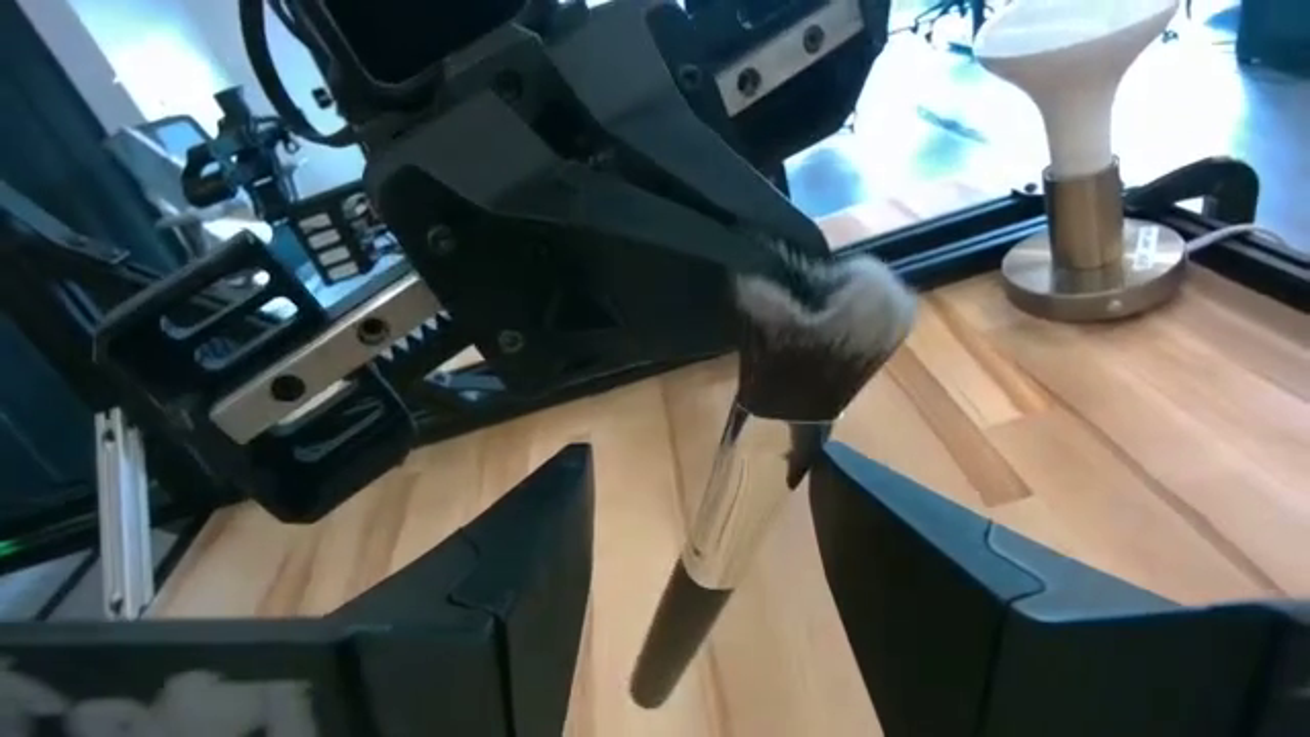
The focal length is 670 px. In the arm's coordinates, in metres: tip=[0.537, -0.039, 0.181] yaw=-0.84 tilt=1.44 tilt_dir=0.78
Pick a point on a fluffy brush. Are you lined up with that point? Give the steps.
Fluffy brush: pixel (825, 310)
Spot straight below the gripper: (715, 474)
Error right in the picture ~ 0.022 m
Error up in the picture ~ -0.008 m (measured in the arm's xy plane; from this camera angle, the point appears above the landing spot)
Picture right, in the arm's axes = (cos(yaw), sin(yaw)) = (cos(-0.84), sin(-0.84)) = (0.667, -0.745)
Picture up, in the arm's axes = (-sin(yaw), cos(yaw)) = (0.745, 0.667)
Move = error right * picture right + error up * picture up = 0.022 * (0.667, -0.745) + (-0.008) * (0.745, 0.667) = (0.009, -0.022) m
Target = tip + move = (0.537, -0.039) + (0.009, -0.022) = (0.546, -0.061) m
Length of the move = sqrt(0.009**2 + (-0.022)**2) = 0.024 m
Lined up (within 0.02 m)? 0.024 >= 0.02, so no
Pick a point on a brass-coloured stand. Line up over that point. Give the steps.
Brass-coloured stand: pixel (1098, 269)
Spot straight below the gripper: (715, 474)
Error right in the picture ~ 0.222 m
Error up in the picture ~ 0.291 m
Picture right, in the arm's axes = (cos(yaw), sin(yaw)) = (cos(-0.84), sin(-0.84)) = (0.667, -0.745)
Picture up, in the arm's axes = (-sin(yaw), cos(yaw)) = (0.745, 0.667)
Move = error right * picture right + error up * picture up = 0.222 * (0.667, -0.745) + 0.291 * (0.745, 0.667) = (0.365, 0.029) m
Target = tip + move = (0.537, -0.039) + (0.365, 0.029) = (0.902, -0.010) m
Length of the move = sqrt(0.365**2 + 0.029**2) = 0.366 m
Already lined up (within 0.02 m)? 0.366 >= 0.02, so no
